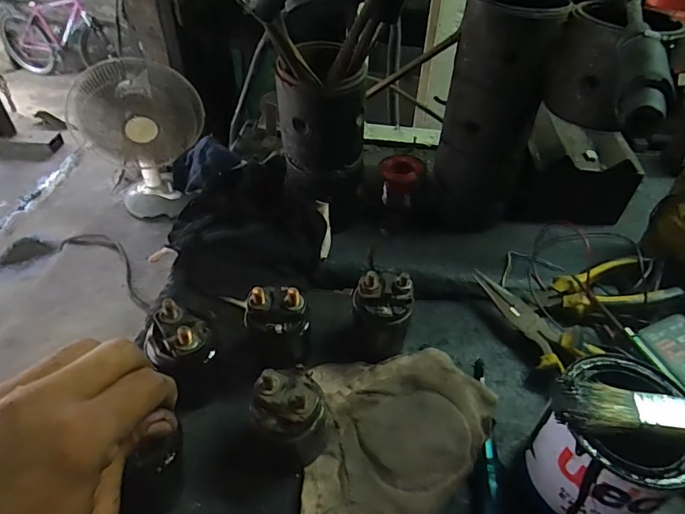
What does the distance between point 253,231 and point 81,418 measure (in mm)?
285

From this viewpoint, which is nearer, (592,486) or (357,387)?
(592,486)

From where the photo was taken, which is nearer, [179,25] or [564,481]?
[564,481]

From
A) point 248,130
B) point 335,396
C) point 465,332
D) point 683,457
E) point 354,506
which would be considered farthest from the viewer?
point 248,130

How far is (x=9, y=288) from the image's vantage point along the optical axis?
210.0 centimetres

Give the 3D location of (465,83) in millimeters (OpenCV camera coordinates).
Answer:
(117, -165, 434)

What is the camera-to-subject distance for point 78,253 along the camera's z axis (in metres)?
1.761

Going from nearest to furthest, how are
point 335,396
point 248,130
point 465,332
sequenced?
point 335,396 < point 465,332 < point 248,130

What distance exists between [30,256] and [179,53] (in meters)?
1.165

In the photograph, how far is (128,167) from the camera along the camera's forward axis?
6.932 feet

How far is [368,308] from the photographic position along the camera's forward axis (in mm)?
363

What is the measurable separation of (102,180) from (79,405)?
94.14 inches

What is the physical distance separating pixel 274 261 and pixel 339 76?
0.614ft

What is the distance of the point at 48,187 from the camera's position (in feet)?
8.173

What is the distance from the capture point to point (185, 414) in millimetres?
367

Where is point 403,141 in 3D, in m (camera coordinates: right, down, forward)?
(0.083, -0.156, 0.619)

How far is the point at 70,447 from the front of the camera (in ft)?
0.641

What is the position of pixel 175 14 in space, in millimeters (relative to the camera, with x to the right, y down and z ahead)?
(-598, -872, 1693)

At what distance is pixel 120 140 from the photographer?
1.651 metres

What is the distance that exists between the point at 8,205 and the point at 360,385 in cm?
269.3

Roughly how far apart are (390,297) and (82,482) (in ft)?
0.742

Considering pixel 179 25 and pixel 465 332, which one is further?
pixel 179 25

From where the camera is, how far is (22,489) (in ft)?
0.617
